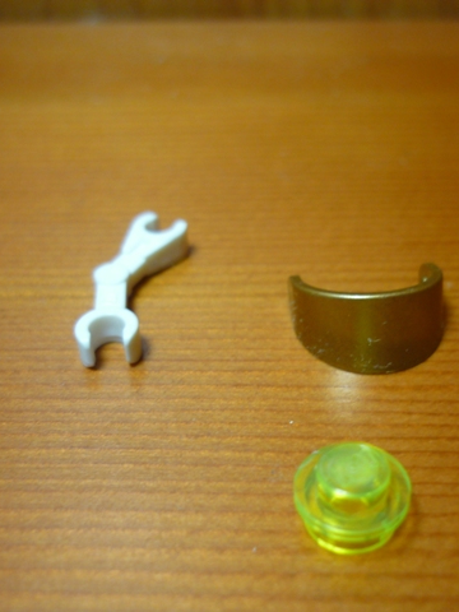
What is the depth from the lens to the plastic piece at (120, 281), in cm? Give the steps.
Edge pixels: (156, 213), (88, 367)
Physical span parallel to the image plane ≈ 1.6 cm
Span in the image = √((156 - 88)² + (367 - 213)²) = 168 px
Focal length ≈ 780 px
Distance = focal length × physical span / span in the image = 780 × 1.6 / 168 = 7.4 cm
